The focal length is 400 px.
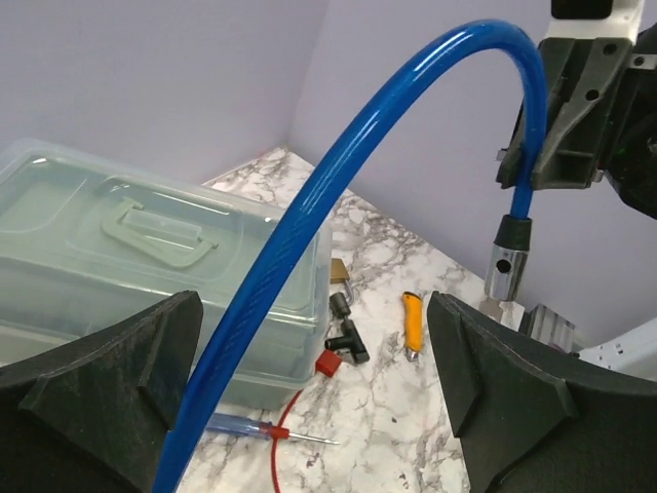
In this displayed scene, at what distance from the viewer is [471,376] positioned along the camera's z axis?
106 mm

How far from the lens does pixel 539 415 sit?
0.072 metres

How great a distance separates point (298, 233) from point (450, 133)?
817 mm

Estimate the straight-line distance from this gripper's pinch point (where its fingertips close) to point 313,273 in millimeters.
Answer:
326

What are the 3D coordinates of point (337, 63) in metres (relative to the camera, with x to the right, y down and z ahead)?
(0.012, -0.428, 0.912)

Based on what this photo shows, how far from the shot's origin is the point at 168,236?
444 millimetres

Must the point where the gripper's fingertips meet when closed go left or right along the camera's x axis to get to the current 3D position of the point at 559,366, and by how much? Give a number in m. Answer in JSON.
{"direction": "right", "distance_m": 0.052}

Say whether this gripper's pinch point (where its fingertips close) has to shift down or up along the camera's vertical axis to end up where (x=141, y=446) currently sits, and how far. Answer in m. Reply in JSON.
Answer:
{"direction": "down", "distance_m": 0.032}

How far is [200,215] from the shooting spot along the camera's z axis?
488 mm

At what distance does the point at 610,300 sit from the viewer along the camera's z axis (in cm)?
84.5

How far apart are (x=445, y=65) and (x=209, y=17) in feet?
2.022

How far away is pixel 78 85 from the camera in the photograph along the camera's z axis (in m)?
0.515

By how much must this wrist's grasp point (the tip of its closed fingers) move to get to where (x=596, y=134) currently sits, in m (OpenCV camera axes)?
(0.194, -0.102, 0.132)

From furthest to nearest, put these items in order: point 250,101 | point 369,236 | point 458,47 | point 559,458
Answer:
point 369,236 → point 250,101 → point 458,47 → point 559,458

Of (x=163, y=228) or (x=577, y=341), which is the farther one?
(x=577, y=341)

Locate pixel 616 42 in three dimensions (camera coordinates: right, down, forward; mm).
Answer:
(189, -139, 265)

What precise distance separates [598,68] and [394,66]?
0.645 meters

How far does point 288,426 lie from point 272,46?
696 millimetres

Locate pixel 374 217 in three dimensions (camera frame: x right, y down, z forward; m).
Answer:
(0.102, -0.082, 0.971)

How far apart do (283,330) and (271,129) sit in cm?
67.5

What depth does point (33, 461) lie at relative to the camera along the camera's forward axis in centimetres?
6.8

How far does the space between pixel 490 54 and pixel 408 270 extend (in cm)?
44.9

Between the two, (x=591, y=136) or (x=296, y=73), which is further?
(x=296, y=73)

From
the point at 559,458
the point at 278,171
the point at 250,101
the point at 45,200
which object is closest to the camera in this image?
the point at 559,458

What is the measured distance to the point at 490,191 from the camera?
0.868 m

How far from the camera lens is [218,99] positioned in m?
0.751

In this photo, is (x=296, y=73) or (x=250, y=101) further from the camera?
(x=296, y=73)
